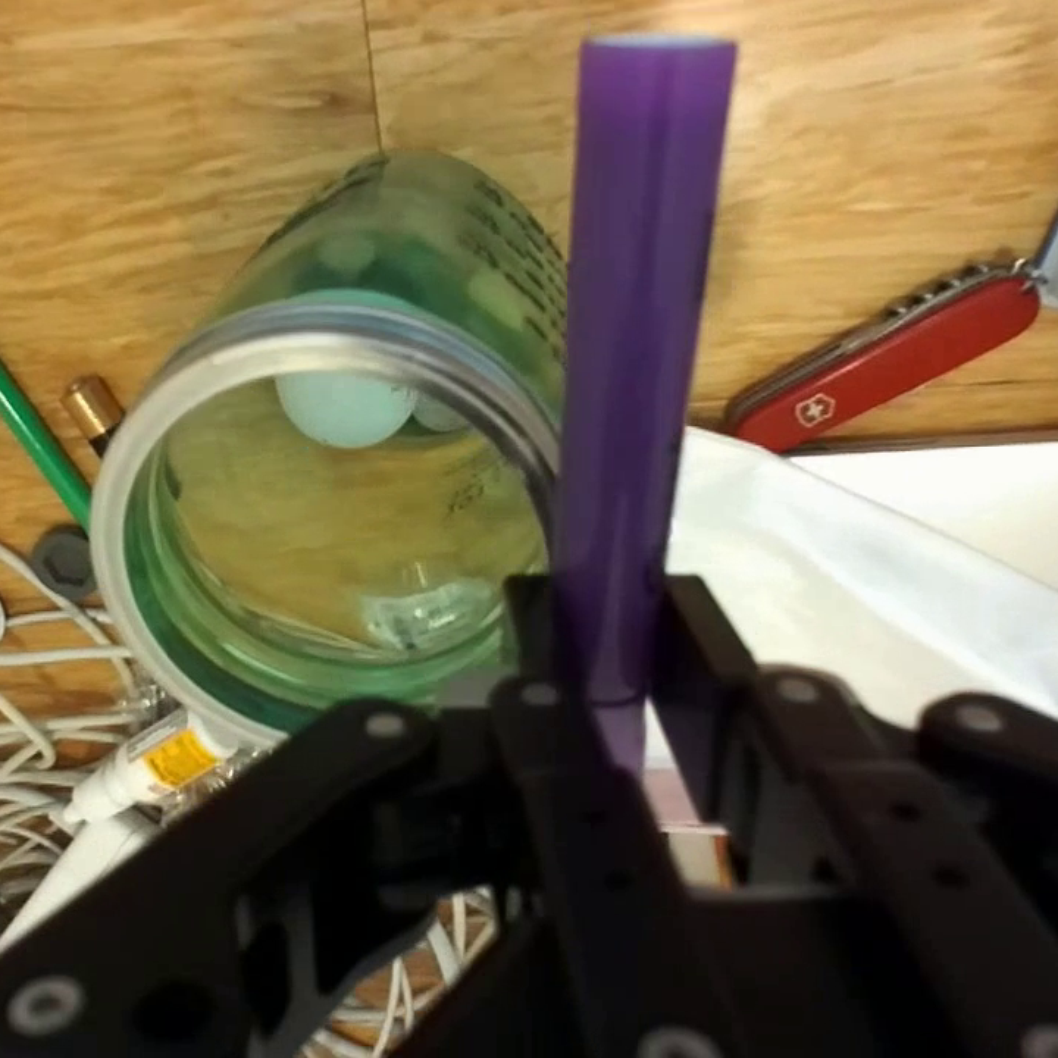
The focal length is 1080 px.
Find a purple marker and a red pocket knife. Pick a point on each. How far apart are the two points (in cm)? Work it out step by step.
Purple marker: pixel (654, 78), depth ≈ 11.6 cm
Red pocket knife: pixel (967, 313), depth ≈ 30.1 cm
Difference across the image ≈ 13.0 cm
Depth difference = 30.1 - 11.6 = 18.5 cm
Distance = sqrt(difference across the image^2 + depth difference^2) = sqrt(13.0^2 + 18.5^2) = 22.6 cm
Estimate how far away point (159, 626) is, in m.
0.199
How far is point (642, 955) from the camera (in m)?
0.078
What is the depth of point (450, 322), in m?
0.180
